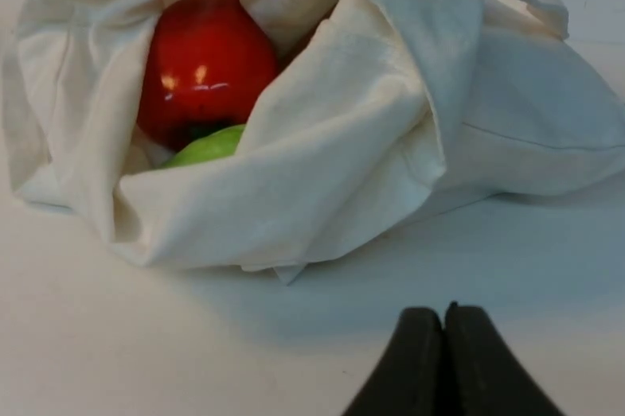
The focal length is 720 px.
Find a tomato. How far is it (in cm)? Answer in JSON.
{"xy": [205, 66], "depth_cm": 29.0}
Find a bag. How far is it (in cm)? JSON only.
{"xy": [373, 113], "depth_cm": 23.6}
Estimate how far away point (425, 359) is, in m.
0.095
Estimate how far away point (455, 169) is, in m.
0.306
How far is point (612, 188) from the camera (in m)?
0.377
